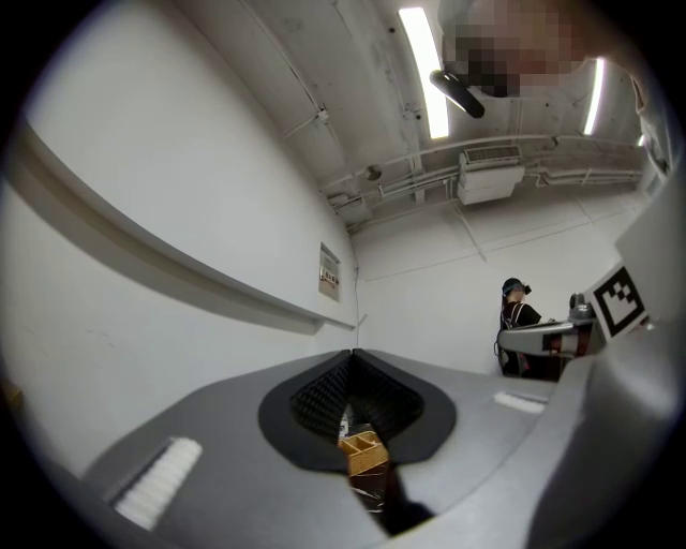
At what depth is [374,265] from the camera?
2227 millimetres

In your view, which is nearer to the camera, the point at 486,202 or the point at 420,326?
the point at 420,326

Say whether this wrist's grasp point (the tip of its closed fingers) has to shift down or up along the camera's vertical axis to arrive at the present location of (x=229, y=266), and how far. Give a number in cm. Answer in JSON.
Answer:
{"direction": "up", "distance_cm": 7.9}

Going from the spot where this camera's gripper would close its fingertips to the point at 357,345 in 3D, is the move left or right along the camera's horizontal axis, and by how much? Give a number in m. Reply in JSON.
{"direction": "right", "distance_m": 0.150}

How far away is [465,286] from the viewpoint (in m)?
1.624

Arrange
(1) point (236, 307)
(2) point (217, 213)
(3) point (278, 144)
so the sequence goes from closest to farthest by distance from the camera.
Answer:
(2) point (217, 213)
(1) point (236, 307)
(3) point (278, 144)

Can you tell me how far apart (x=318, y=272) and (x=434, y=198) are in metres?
2.124

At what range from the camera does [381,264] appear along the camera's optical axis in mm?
2198

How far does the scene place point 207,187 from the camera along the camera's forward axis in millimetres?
579

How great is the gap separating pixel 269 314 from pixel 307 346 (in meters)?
0.463

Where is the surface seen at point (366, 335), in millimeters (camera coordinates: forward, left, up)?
(1884, -262, -770)

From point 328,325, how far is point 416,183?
2.012m

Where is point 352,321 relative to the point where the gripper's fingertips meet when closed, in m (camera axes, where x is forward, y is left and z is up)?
(1.718, -0.080, -0.518)

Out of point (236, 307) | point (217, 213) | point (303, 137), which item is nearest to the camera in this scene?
point (217, 213)

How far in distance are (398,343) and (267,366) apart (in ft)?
4.556

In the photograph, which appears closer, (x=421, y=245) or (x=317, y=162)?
(x=317, y=162)

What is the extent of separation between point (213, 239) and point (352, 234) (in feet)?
7.100

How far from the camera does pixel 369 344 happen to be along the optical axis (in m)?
1.816

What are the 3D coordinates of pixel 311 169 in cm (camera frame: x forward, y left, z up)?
(169.1, 38.8, 119.7)

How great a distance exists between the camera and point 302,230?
1.317m

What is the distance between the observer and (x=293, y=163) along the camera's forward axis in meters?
1.365

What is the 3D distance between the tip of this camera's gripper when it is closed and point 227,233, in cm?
83.6

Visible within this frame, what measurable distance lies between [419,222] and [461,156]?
105.5 centimetres

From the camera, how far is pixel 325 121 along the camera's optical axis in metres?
1.116

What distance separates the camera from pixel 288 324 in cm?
113.5

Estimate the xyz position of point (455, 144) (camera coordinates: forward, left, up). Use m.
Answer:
(1.248, -1.173, 1.361)

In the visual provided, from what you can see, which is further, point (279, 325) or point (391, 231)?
point (391, 231)
